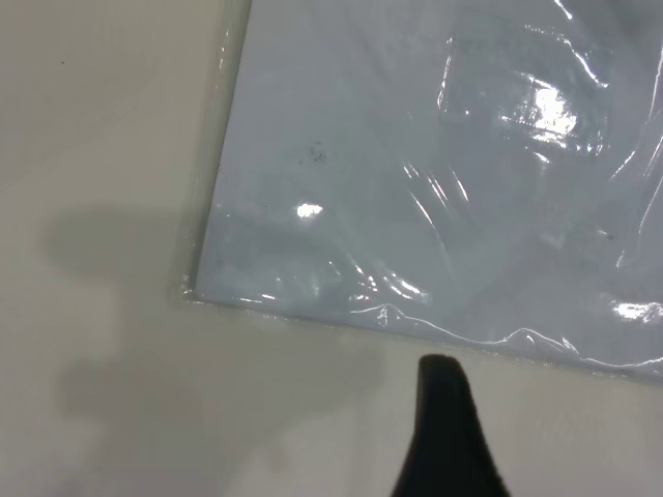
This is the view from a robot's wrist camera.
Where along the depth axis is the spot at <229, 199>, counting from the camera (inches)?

12.3

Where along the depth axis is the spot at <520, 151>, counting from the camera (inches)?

13.8

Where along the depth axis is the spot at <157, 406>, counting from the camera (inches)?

11.9

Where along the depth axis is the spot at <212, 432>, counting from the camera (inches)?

12.1

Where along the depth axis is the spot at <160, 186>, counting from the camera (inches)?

12.1

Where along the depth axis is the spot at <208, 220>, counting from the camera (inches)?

12.2

